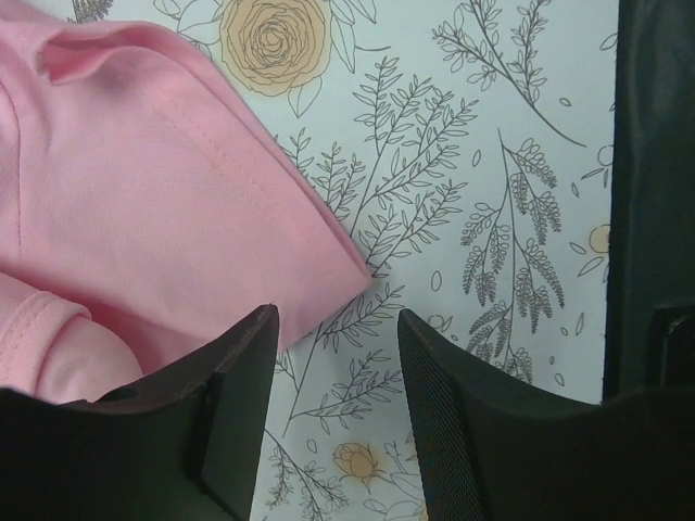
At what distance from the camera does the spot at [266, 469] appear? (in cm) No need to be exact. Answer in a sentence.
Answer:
From where the picture was taken, the spot at [266, 469] is about 19 cm away.
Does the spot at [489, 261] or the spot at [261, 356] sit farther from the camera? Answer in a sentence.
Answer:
Between the spot at [489, 261] and the spot at [261, 356], the greater distance from the camera belongs to the spot at [489, 261].
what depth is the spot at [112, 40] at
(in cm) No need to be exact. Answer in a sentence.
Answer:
The range from the camera to the spot at [112, 40] is 14 cm.
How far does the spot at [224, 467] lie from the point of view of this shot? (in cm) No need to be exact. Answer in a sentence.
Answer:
The spot at [224, 467] is at a depth of 8 cm.
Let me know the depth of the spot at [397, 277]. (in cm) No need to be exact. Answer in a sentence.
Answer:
The spot at [397, 277] appears at a camera distance of 16 cm.
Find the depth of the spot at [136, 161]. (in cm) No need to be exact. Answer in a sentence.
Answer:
Seen from the camera, the spot at [136, 161] lies at a depth of 17 cm.
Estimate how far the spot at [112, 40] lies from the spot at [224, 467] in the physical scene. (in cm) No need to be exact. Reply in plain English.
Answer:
Straight-line distance, the spot at [224, 467] to the spot at [112, 40]: 14 cm.
